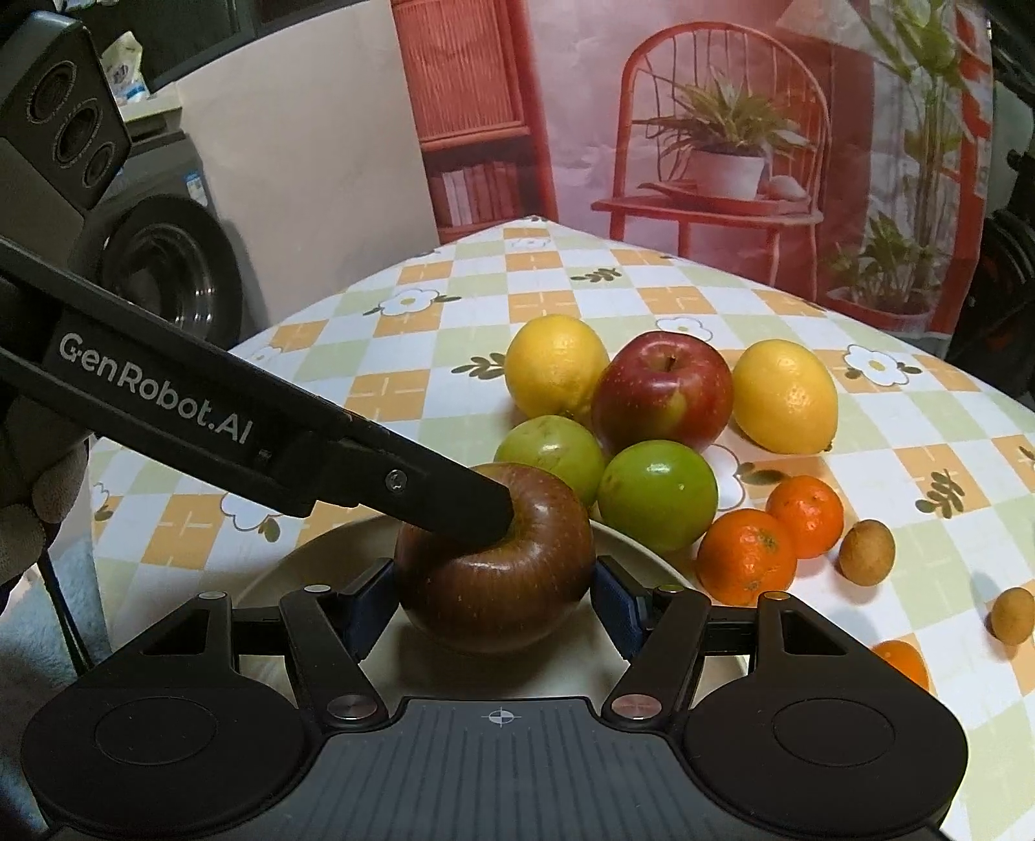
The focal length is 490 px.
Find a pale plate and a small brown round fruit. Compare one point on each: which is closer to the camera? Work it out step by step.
Pale plate: pixel (580, 661), depth ≈ 15.8 cm
Small brown round fruit: pixel (493, 600), depth ≈ 11.4 cm
Comparison: 11.4 < 15.8
Closer: small brown round fruit
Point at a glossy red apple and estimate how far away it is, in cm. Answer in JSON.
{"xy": [666, 387], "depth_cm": 19.0}
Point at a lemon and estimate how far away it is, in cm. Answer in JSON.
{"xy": [784, 395], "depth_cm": 19.7}
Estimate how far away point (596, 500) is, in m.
0.191
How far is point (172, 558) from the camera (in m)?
0.224
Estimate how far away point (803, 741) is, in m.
0.041
